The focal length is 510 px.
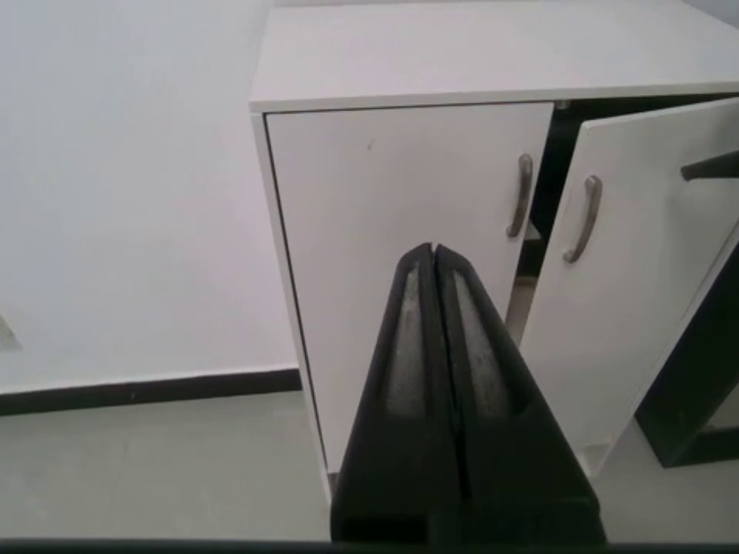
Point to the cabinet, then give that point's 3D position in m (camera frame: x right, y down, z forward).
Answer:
(396,200), at (0.027, -0.076, 0.505)

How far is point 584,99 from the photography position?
18.51 inches

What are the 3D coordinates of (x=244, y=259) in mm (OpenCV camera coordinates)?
(-228, -33, 936)

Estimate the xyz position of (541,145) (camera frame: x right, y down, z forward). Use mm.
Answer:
(167, -128, 485)

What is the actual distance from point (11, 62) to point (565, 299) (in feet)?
2.57

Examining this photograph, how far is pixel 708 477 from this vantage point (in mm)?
1056

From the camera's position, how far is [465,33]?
0.55 metres

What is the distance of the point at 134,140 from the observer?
76.7cm

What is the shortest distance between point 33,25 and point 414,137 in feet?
1.77

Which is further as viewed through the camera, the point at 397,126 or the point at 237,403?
the point at 237,403

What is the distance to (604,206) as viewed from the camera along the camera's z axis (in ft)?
1.79

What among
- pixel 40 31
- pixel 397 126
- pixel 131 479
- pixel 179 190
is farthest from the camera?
pixel 131 479

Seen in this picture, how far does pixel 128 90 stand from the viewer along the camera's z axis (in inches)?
28.32

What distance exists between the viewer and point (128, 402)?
46.10 inches

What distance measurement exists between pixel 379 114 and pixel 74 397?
3.448 ft

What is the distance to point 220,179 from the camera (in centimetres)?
82.0

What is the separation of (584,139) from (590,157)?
24 millimetres

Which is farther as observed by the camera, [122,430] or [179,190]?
[122,430]
